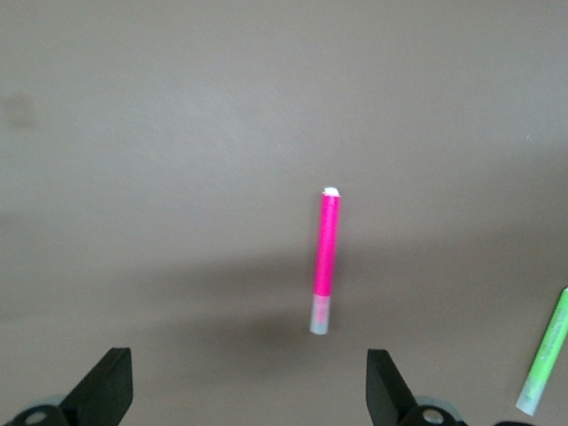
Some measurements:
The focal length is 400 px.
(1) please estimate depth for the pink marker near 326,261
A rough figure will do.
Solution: around 356mm
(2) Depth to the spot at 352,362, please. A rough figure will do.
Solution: around 376mm
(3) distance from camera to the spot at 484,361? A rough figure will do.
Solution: around 391mm
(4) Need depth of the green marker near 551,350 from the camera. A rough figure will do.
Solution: around 386mm
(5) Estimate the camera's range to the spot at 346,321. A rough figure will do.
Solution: around 373mm
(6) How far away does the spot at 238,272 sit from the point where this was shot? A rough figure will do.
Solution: around 358mm
